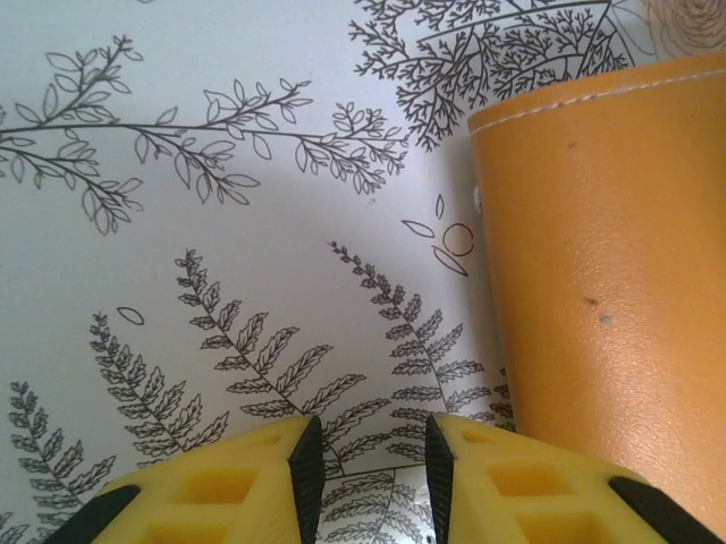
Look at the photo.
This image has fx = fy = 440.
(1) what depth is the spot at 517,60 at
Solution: 9.9 cm.
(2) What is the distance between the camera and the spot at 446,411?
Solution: 10.0 cm.
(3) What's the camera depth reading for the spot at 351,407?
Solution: 9.5 cm.
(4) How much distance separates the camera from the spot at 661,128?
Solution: 7.5 cm.
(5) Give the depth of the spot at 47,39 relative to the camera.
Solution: 7.7 cm.
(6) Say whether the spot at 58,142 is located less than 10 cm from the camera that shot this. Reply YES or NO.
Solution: YES.
